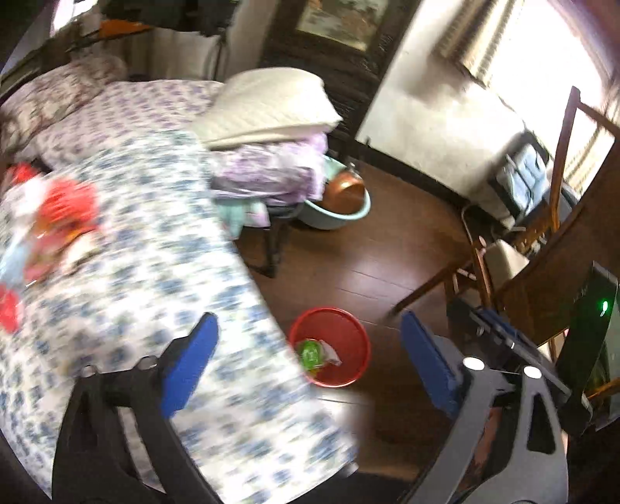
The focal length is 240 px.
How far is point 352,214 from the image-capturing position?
955 mm

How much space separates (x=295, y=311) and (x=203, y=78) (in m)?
1.214

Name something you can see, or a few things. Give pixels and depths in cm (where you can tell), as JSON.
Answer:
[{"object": "red mesh basket", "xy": [350, 334]}, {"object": "green packet", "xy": [309, 353], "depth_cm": 60.5}, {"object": "bed", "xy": [155, 251], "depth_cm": 19.7}, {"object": "copper pan", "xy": [341, 201], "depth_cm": 89.8}]

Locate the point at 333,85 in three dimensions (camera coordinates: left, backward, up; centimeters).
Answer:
(-10.9, -92.6, 76.5)

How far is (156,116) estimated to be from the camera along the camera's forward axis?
64.2 centimetres

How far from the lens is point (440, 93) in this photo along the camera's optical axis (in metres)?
1.021

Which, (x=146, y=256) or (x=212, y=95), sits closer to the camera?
(x=146, y=256)

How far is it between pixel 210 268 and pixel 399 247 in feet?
3.396

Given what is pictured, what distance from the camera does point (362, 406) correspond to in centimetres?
62.3

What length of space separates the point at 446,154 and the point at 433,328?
3.667 feet

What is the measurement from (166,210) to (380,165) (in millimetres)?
1487

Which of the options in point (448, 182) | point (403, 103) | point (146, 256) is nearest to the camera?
point (146, 256)

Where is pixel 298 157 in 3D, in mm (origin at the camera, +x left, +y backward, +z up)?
(24, -449, 179)

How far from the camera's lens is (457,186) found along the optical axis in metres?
1.460

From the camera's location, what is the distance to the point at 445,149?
1288 mm

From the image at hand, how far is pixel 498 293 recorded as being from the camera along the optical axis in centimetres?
44.0

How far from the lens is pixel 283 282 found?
798 mm

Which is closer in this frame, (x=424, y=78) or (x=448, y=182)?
(x=424, y=78)
